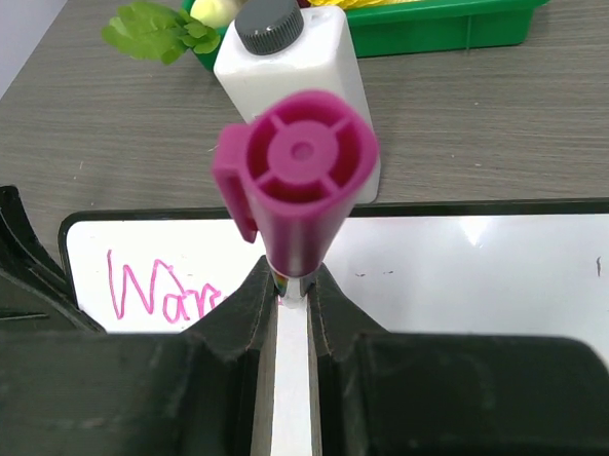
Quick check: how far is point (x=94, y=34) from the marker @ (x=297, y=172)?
My estimate is 68.8 centimetres.

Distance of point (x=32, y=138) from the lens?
Roughly 53.0 centimetres.

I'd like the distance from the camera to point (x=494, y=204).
Maybe 16.3 centimetres.

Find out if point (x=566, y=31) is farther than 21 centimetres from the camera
Yep

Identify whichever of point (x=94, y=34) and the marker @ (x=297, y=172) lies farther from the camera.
Point (x=94, y=34), by depth.

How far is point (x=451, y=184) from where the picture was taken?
About 32.6 centimetres.

